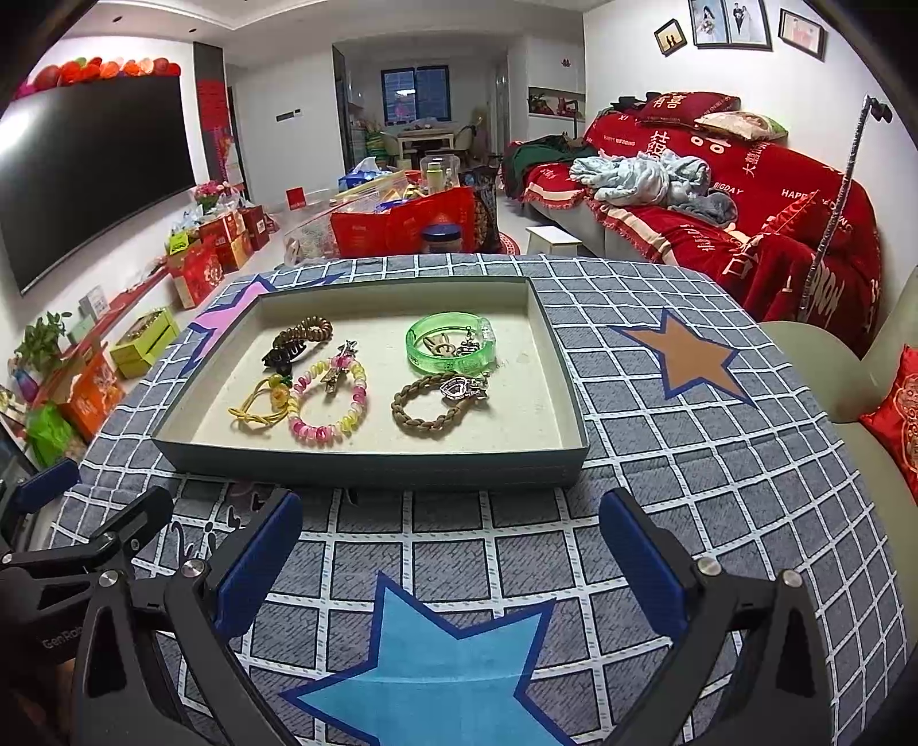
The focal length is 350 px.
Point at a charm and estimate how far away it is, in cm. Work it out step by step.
Pixel: (460, 387)
Opposite edges: (440, 389), (487, 386)
Apparent span = sqrt((487 - 440)^2 + (389 - 386)^2) = 47 px
Real span: about 3.3 cm
Distance = focal length * real span / apparent span = 350 * 3.3 / 47 = 24.6 cm
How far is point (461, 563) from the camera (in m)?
0.164
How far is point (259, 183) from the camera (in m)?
3.552
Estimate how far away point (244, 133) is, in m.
3.065
